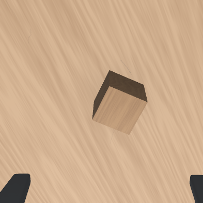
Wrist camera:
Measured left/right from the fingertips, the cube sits 0.2 inches right.
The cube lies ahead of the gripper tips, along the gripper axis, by 2.4 inches.
